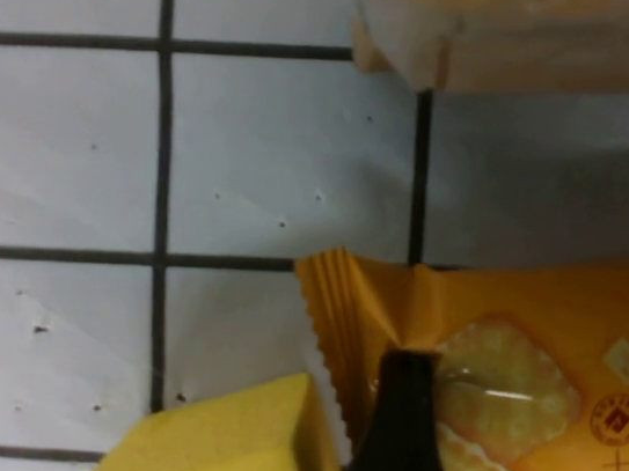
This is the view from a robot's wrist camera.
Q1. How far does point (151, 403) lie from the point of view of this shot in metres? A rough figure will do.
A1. 0.14

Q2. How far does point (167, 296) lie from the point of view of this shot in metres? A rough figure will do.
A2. 0.14

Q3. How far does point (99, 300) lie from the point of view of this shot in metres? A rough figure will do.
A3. 0.14

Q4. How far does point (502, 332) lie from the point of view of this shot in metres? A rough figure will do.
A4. 0.11

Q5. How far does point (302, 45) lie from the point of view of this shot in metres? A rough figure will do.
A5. 0.13

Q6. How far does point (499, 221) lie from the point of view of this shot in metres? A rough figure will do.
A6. 0.14

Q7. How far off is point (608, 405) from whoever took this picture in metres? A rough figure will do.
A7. 0.11

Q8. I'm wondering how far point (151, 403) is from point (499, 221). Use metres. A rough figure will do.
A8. 0.08

